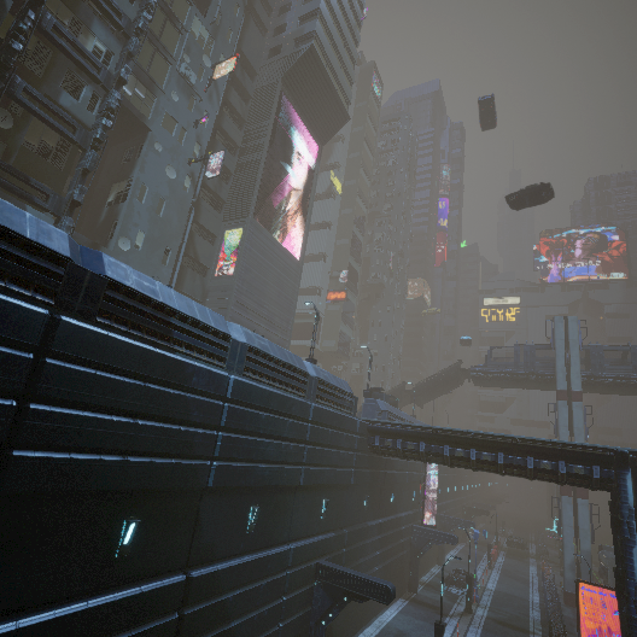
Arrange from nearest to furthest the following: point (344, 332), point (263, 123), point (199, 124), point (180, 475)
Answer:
point (180, 475)
point (199, 124)
point (263, 123)
point (344, 332)

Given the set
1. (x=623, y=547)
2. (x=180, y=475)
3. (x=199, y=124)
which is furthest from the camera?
(x=199, y=124)

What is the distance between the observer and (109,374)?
9.09 metres

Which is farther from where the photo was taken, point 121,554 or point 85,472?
point 121,554

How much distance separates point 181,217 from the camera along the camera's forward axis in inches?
1080

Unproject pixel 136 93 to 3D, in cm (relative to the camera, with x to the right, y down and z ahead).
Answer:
(-1177, -1454, 2452)

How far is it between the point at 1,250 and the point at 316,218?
2409 inches

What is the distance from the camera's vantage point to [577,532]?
3617cm

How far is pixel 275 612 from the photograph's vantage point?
49.1 ft

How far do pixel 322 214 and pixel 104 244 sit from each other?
154 feet

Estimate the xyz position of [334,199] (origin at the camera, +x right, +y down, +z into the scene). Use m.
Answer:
(2.69, -20.79, 67.91)

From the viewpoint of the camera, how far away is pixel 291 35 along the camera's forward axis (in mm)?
38325

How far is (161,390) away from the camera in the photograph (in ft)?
34.0

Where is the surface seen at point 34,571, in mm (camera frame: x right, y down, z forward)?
(-5903, 5240, 7679)

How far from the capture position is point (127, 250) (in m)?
23.3

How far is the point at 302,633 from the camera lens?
56.2 feet

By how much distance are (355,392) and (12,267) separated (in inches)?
2919

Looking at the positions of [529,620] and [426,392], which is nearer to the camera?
[529,620]

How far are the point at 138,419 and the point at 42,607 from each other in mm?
4207

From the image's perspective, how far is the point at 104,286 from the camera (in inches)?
371

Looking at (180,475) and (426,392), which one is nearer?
(180,475)

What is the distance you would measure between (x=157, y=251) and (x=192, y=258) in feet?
16.9

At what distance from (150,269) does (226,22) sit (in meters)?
23.1
